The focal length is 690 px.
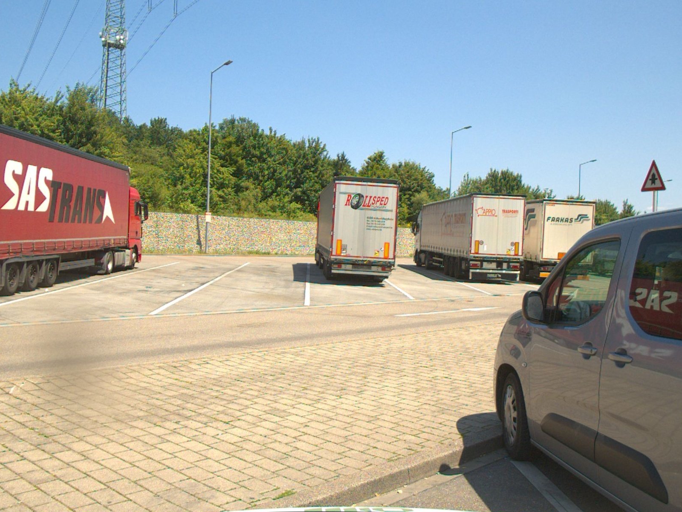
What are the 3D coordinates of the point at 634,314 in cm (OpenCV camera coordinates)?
(152, 29, 361)

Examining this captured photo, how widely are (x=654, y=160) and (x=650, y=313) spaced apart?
1495cm

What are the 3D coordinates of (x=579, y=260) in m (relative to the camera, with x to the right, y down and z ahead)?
(1.56, 0.03, 4.55)

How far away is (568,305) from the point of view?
15.1 ft

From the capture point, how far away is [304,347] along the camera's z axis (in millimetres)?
9355

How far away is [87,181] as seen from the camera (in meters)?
22.6

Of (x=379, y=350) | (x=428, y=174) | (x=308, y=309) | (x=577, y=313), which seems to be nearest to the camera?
(x=577, y=313)

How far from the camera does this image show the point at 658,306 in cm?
360

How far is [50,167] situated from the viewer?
19.4 metres

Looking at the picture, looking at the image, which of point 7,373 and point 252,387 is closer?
point 252,387

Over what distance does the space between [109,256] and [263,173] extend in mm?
31625

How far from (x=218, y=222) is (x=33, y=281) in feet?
101

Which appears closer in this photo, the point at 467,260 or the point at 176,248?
the point at 467,260

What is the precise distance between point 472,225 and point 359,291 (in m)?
10.2

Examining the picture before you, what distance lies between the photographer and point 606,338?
153 inches

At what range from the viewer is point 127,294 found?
1948 cm

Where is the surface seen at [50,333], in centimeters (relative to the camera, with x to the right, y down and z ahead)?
(-500, 126, 1174)

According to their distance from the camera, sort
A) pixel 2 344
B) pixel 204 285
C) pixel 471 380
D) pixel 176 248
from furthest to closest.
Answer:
1. pixel 176 248
2. pixel 204 285
3. pixel 2 344
4. pixel 471 380

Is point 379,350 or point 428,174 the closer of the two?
point 379,350

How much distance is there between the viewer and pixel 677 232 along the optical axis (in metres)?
3.35

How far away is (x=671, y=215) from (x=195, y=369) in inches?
213

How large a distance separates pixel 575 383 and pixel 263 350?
5.32 meters

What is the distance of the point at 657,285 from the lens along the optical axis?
139 inches
